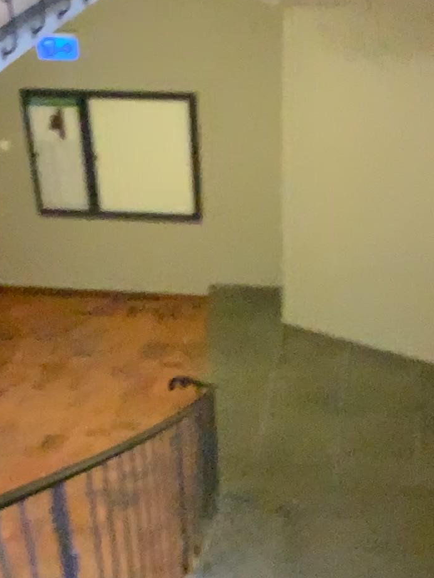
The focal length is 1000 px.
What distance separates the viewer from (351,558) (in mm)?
4757

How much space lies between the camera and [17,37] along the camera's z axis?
410 centimetres

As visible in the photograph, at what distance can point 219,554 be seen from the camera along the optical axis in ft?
15.4

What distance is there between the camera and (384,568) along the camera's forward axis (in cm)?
463
